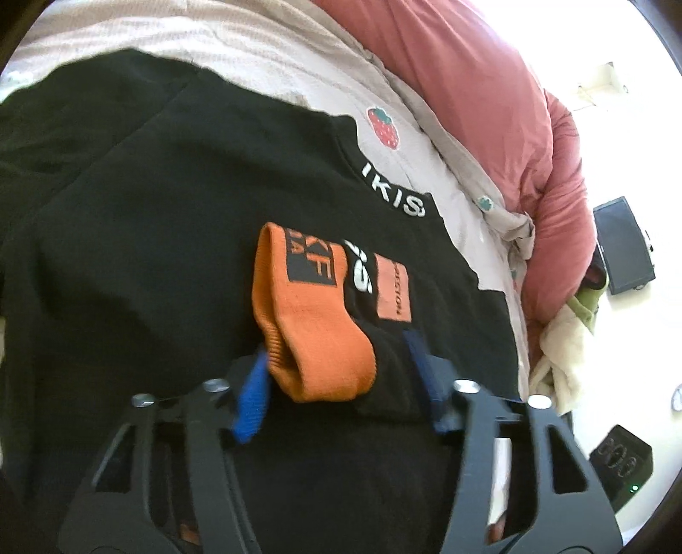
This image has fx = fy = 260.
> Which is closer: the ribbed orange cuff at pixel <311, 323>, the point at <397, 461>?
The ribbed orange cuff at pixel <311, 323>, by the look of it.
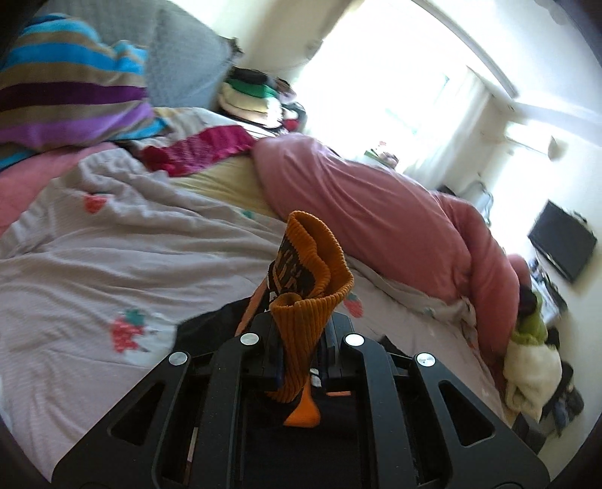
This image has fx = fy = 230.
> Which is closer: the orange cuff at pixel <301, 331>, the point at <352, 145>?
The orange cuff at pixel <301, 331>, by the look of it.
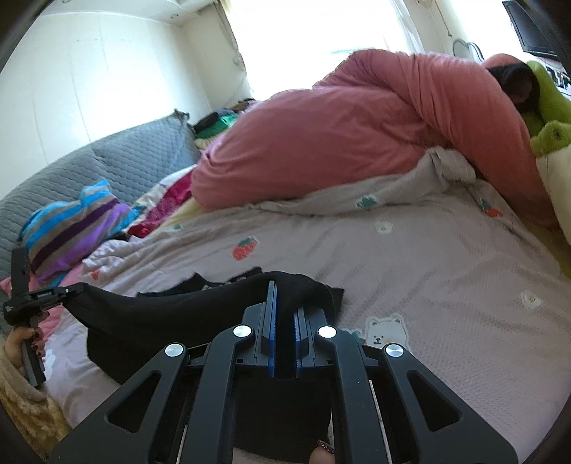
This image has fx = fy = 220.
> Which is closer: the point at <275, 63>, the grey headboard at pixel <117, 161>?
The grey headboard at pixel <117, 161>, by the look of it.
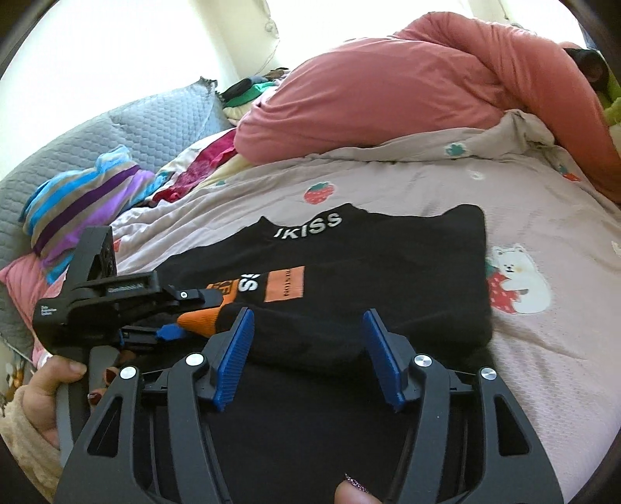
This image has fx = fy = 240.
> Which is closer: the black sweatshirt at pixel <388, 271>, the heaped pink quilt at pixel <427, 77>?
The black sweatshirt, by the look of it.
